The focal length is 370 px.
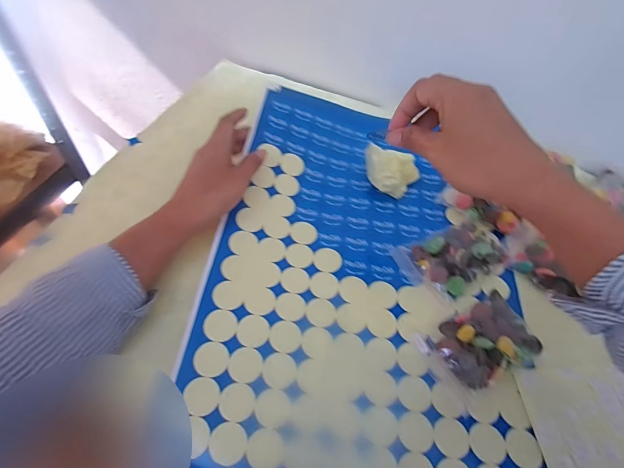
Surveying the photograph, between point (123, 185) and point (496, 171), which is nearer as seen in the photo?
point (496, 171)

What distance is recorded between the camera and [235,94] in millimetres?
542

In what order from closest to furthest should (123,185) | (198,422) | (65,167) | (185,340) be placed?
(198,422) → (185,340) → (123,185) → (65,167)

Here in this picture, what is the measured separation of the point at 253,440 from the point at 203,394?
5.4 centimetres

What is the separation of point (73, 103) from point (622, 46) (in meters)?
1.15

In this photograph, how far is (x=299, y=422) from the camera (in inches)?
11.84

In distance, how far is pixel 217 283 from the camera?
35.5cm

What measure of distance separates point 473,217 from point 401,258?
108 millimetres

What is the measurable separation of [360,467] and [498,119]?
0.28 meters

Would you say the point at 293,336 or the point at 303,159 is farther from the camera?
the point at 303,159

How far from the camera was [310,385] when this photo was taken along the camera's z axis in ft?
1.04

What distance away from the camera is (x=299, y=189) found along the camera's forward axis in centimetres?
43.9

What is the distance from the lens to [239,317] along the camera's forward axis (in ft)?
1.11

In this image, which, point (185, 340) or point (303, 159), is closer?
point (185, 340)

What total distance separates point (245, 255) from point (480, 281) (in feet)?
0.82

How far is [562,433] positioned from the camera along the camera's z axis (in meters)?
0.31

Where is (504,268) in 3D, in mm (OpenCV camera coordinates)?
(212, 38, 405)

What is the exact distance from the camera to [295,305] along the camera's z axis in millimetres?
356

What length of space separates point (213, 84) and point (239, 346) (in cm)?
39.8

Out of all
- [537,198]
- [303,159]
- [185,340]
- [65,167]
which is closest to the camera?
[537,198]

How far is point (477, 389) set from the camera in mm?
318

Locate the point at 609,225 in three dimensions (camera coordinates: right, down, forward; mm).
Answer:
(174, -5, 215)

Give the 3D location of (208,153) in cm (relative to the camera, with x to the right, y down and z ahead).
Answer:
(-10.3, -8.0, 36.2)
